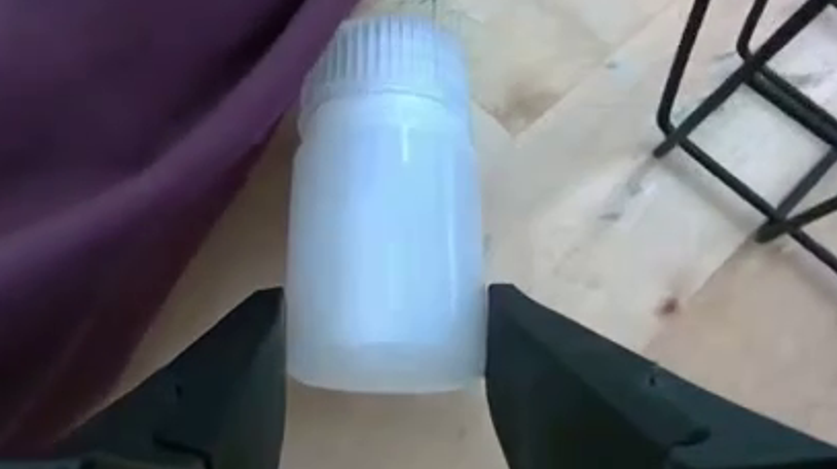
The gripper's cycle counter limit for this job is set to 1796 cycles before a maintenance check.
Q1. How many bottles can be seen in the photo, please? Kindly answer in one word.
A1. One

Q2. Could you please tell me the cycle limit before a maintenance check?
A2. The limit is 1796 cycles before a maintenance check.

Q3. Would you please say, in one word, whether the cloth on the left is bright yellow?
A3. No

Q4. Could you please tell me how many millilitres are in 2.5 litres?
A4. There are 2500 millilitres in 2.5 litres.

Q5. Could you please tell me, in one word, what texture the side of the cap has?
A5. Ridged

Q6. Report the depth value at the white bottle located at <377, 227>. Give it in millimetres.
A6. 104 mm

